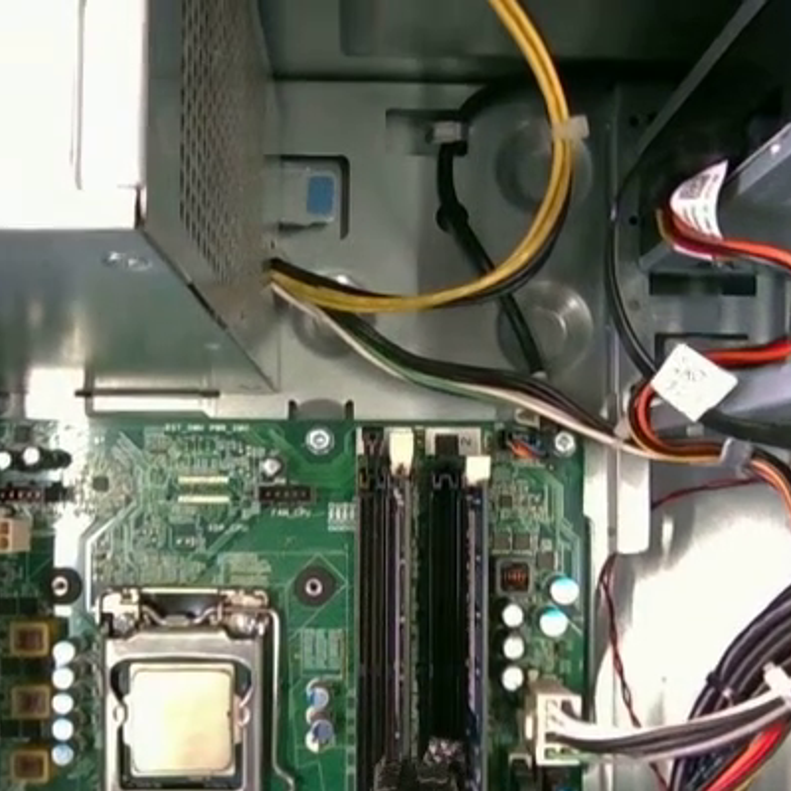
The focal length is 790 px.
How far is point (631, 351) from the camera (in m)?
0.17
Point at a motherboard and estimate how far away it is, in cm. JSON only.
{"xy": [64, 657], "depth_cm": 22.3}
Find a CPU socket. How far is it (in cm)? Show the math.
Location: (186, 691)
Endpoints: (105, 706), (265, 706)
Size in pixels = 265 - 105 = 160 px
True size ≈ 4.6 cm
Distance from the camera = focal length · true size / size in pixels = 790 · 4.6 / 160 = 22.7 cm
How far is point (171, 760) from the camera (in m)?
0.23
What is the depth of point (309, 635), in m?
0.23
